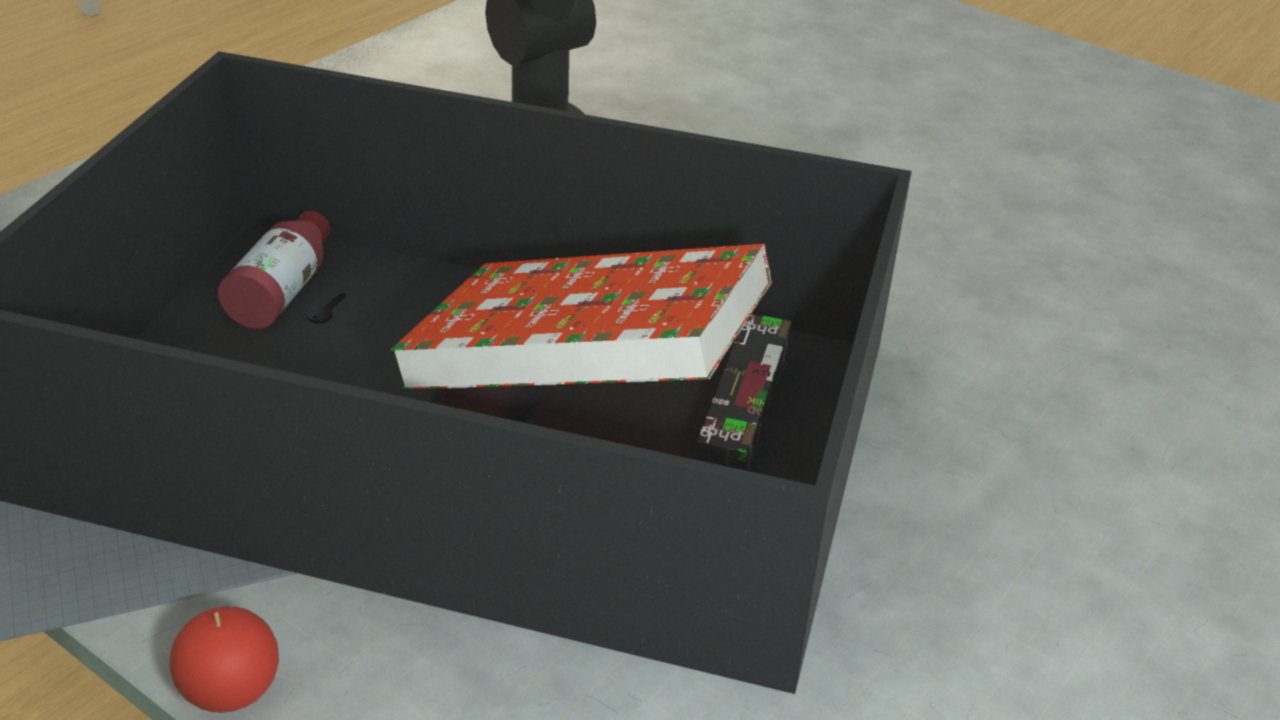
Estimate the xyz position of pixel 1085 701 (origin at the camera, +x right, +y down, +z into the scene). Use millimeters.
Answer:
(290, 222, 942)

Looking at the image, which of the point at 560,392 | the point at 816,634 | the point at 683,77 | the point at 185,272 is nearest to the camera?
the point at 816,634

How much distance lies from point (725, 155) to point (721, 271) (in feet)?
0.563

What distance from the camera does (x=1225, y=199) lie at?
147.6cm

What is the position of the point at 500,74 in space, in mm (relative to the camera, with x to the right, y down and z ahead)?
(-156, -320, 1624)

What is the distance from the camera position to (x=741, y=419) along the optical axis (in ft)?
3.533

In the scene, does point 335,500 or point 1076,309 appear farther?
point 1076,309

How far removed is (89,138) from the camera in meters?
3.279

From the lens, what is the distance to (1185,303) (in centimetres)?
132.0

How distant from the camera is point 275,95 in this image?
4.103 ft

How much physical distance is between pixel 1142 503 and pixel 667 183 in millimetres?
450

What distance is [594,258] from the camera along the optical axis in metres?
1.110

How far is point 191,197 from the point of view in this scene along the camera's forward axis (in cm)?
123.7

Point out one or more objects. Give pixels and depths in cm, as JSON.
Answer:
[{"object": "bottle", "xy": [274, 270], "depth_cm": 119.9}, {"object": "key", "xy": [324, 311], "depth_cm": 123.2}]

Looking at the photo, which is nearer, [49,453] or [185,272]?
[49,453]

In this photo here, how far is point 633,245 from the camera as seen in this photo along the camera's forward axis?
48.85 inches

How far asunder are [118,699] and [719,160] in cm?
133.1

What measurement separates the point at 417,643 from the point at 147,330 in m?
0.419
